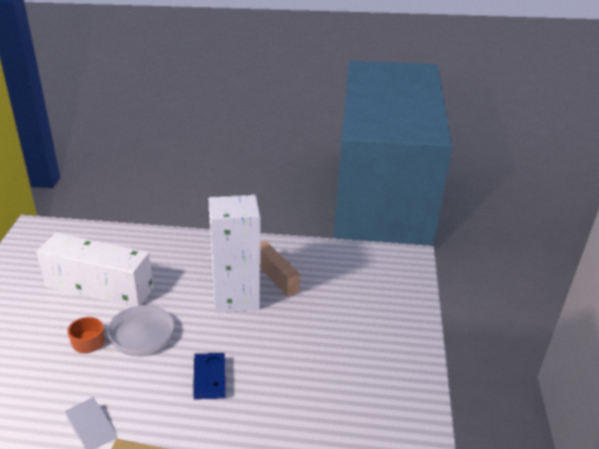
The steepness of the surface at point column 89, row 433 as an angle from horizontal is 18°.
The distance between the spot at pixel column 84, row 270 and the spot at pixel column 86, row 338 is 5.1 inches.
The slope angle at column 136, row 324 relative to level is 0°.
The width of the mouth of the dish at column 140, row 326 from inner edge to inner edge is 3.7 inches.
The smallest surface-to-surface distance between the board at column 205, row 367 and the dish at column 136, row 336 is 1.9 inches.
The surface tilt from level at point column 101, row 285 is 90°.
